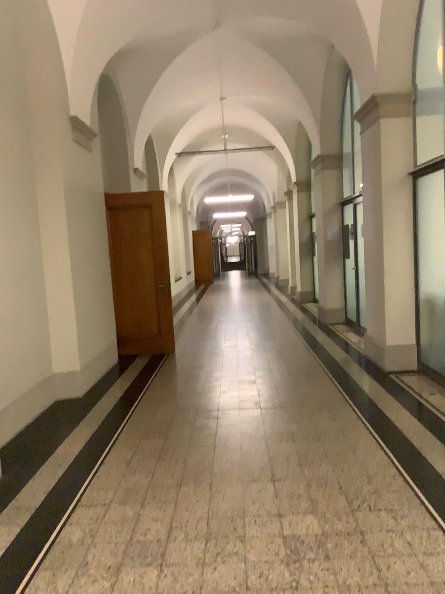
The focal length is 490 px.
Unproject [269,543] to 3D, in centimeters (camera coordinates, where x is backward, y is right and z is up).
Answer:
(-249, 23, -125)

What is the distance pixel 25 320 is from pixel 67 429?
1102mm

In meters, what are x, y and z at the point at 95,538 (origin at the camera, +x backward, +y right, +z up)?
(-2.62, -0.68, -1.29)

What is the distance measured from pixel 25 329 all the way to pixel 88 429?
44.3 inches

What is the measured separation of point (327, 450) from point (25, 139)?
3.94m

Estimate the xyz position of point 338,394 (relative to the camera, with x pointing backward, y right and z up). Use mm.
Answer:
(-4812, 1121, -966)

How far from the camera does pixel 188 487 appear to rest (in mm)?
3127

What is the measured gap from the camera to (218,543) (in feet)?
8.26

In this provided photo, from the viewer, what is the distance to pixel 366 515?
8.89 ft

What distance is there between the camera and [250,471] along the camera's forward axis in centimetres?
331

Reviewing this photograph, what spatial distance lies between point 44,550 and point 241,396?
2.58m

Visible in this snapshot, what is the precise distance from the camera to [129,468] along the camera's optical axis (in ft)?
11.2

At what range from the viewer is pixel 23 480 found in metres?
3.35

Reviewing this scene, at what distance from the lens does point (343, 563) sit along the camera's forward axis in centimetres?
231

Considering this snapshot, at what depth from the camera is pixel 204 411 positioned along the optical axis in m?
4.53

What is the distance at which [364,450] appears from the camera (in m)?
3.54
